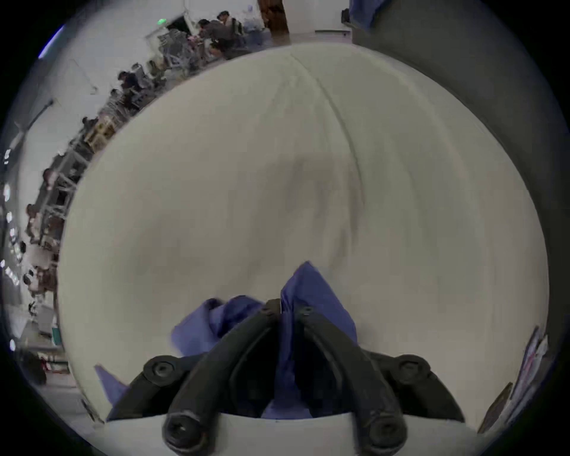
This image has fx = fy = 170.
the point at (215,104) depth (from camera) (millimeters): 331
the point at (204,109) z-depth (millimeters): 333
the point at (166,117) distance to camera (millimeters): 352
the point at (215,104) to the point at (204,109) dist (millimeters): 34
